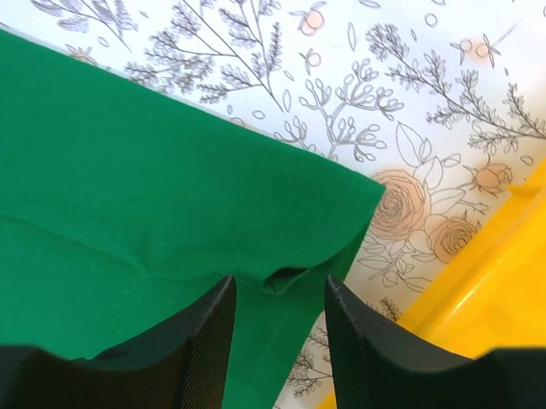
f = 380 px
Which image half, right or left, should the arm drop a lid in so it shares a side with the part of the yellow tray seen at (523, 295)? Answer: right
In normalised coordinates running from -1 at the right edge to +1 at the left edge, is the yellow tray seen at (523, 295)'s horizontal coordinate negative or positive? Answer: negative
